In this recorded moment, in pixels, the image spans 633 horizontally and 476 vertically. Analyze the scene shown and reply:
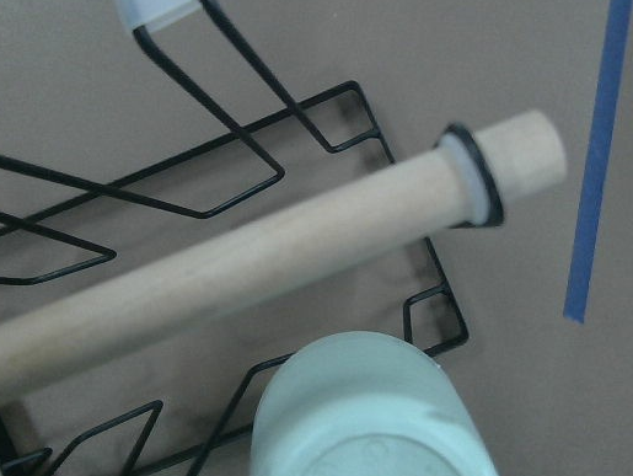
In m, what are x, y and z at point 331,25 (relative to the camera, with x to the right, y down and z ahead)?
(0.007, -0.103, 0.275)

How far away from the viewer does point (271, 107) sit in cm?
27.7

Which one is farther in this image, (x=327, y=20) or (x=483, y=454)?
(x=327, y=20)

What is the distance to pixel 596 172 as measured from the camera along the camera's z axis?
0.877 feet

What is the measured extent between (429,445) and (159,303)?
0.07 meters

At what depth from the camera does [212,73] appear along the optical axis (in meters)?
0.28

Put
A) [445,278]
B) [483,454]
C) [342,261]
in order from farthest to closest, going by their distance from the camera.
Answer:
[445,278] > [483,454] > [342,261]

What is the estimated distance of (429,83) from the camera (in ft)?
0.89

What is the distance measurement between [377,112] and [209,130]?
3.24 inches

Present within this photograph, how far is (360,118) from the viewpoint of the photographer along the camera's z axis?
0.28 m

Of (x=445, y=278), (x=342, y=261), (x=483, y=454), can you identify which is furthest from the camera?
(x=445, y=278)

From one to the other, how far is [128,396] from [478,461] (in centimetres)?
20.4

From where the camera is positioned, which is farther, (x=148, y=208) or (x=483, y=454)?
(x=148, y=208)

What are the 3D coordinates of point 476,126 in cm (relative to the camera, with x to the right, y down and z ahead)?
(7.7, -5.4, 27.1)

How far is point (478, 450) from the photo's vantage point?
0.13 meters

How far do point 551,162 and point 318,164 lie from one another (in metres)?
0.19

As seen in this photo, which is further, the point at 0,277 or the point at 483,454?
the point at 0,277

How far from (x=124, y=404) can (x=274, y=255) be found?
0.22 metres

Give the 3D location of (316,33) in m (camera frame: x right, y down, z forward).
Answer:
(0.000, -0.099, 0.275)

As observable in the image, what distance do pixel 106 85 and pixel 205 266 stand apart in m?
0.22

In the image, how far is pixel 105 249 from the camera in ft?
0.93

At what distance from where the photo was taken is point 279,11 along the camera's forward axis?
27.7 centimetres

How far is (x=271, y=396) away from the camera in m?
0.17
